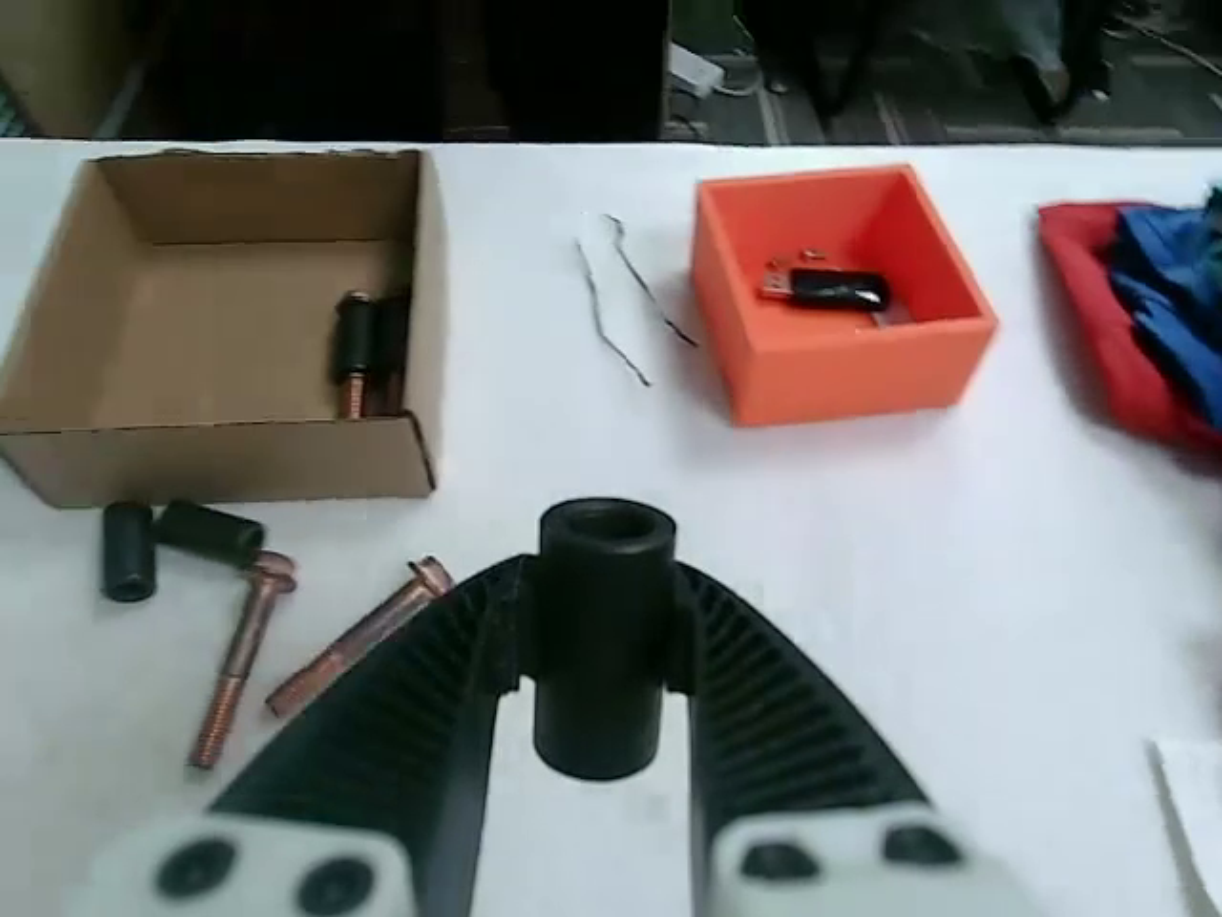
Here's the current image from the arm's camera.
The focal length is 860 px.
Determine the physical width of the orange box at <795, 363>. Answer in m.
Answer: The orange box at <795, 363>: about 0.112 metres.
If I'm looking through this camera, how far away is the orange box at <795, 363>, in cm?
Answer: About 33.3 centimetres.
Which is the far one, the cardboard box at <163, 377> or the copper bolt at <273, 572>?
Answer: I'd go with the cardboard box.
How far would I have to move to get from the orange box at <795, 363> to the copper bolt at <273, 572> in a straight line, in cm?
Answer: I'd say 20.7 centimetres.
